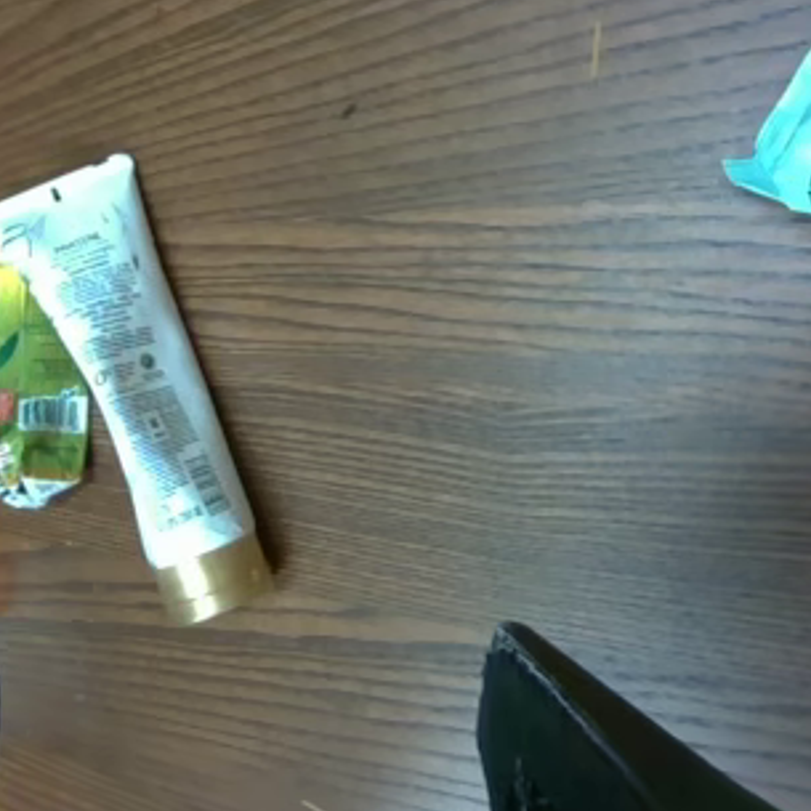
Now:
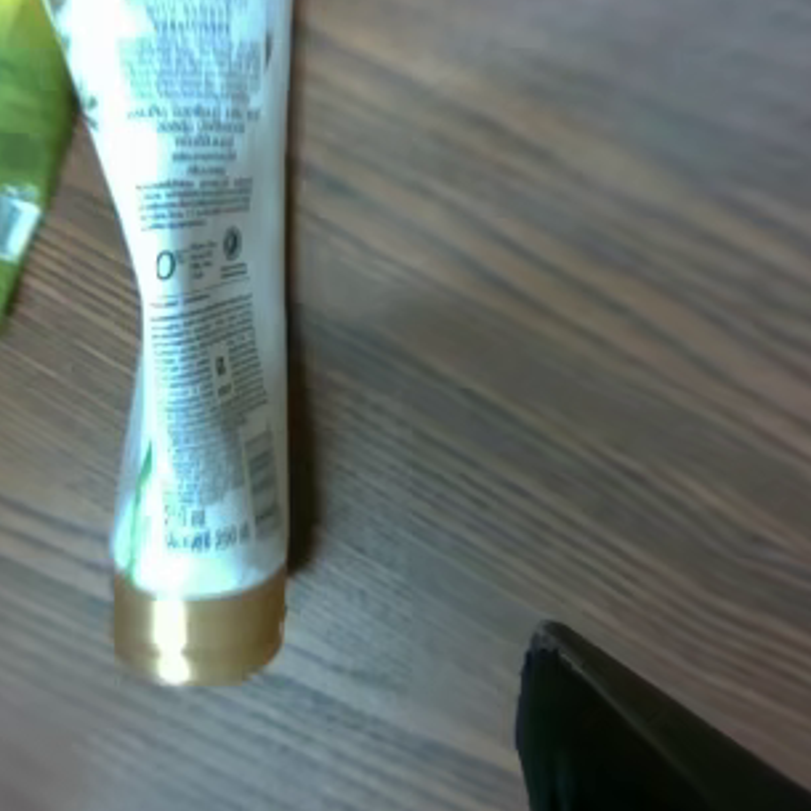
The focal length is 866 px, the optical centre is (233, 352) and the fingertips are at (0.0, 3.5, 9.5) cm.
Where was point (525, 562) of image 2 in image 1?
[400, 485]
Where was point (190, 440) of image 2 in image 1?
[143, 463]
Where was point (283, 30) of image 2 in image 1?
[146, 251]
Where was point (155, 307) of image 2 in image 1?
[102, 398]
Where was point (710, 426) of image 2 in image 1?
[446, 350]
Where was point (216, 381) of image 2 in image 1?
[152, 430]
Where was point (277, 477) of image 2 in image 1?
[221, 481]
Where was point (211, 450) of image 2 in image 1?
[158, 467]
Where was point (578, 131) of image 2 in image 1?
[303, 228]
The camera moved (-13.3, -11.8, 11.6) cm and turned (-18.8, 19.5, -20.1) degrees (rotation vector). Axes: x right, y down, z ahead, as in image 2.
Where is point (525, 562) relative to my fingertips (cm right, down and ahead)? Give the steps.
Match in image 1: (400, 485)
Lens distortion: small
Corrected for the turn = (400, 485) rotated by (18.8, -19.5, 20.1) degrees = (100, 198)
Shift in x = 100 - 525 = -425 px
Pixels from centre = 100 - 233 = -133 px
Depth = (focal length * move right - pixels from centre * move ahead) / shift = (866 * (-13.3) - (-133) * 11.6) / (-425) = (-11517.8 - (-1542.8)) / (-425) = -9975 / (-425) = 23.5 cm
Right of the camera = (x - centre x) * depth / focal length = (525 - 233) * 23.5 / 866 = 7.9 cm
Down from the camera = (y - centre y) * depth / focal length = (562 - 352) * 23.5 / 866 = 5.7 cm
Offset = (right, down, depth) - fingertips = (7.9, 5.7, 23.5) - (0.0, 3.5, 9.5) = (7.9, 2.2, 14.0) cm
Would the fingertips close on that exact spot? no
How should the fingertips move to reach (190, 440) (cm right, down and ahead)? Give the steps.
Match in image 1: (143, 463)
Lens distortion: small
Corrected for the turn = (143, 463) rotated by (18.8, -19.5, 20.1) degrees = (-165, 75)
Shift in y = 75 - 440 = -365 px
Pixels from centre = 75 - 352 = -277 px
Depth = (focal length * move down - pixels from centre * move ahead) / shift = (866 * (-11.8) - (-277) * 11.6) / (-365) = (-10218.8 - (-3213.2)) / (-365) = -7005.6 / (-365) = 19.2 cm
Right of the camera = (x - centre x) * depth / focal length = (190 - 233) * 19.2 / 866 = -1.0 cm
Down from the camera = (y - centre y) * depth / focal length = (440 - 352) * 19.2 / 866 = 2.0 cm
Offset = (right, down, depth) - fingertips = (-1.0, 2.0, 19.2) - (0.0, 3.5, 9.5) = (-1.0, -1.5, 9.7) cm
Would the fingertips close on that exact spot? no
